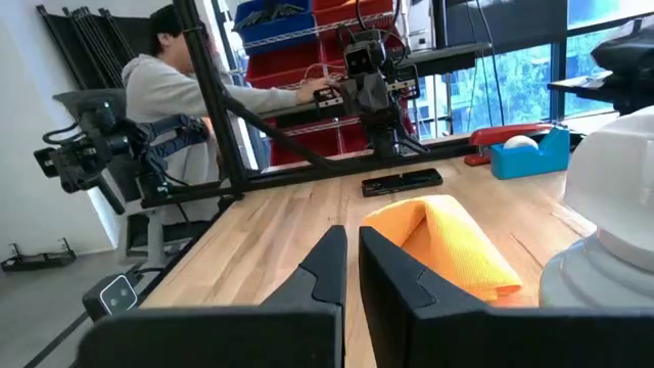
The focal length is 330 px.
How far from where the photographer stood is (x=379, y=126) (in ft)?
2.385

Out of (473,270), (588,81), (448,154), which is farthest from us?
(588,81)

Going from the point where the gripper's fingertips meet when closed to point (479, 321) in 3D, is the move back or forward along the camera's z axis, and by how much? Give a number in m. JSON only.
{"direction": "back", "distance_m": 0.073}

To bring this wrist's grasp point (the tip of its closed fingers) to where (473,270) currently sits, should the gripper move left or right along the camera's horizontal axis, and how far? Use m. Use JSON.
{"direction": "right", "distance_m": 0.126}

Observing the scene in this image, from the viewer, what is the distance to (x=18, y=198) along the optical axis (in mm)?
2424

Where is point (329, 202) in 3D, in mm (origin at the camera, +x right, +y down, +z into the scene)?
(3, 34, 647)

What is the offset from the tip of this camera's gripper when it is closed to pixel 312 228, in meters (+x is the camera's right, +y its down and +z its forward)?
(-0.037, 0.054, 0.448)

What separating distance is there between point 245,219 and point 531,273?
1.596ft

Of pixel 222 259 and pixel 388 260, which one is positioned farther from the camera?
pixel 222 259

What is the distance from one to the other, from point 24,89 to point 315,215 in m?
2.605

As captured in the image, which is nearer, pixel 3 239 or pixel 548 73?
pixel 3 239

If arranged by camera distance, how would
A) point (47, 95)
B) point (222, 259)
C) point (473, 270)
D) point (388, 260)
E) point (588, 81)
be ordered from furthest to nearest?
point (47, 95), point (588, 81), point (222, 259), point (473, 270), point (388, 260)

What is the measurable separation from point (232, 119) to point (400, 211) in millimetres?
576

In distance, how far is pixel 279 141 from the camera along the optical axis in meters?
0.780

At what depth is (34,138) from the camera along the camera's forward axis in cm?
226.9

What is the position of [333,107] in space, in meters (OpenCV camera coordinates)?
(0.010, -0.142, 0.607)

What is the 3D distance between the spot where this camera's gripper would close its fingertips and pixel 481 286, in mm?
250

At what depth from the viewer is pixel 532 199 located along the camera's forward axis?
49.5 cm

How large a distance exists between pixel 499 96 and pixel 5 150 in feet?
13.986

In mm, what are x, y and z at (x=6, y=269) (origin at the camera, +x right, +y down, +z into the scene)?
(-2551, 666, 2607)

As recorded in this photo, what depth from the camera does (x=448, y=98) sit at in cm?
338.4

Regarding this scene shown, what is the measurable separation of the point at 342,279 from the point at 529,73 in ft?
13.662

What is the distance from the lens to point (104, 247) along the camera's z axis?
2561 millimetres

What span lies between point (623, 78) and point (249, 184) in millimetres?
1300

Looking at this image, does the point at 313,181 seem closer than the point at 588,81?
Yes

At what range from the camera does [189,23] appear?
2.275 feet

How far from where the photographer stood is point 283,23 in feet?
10.386
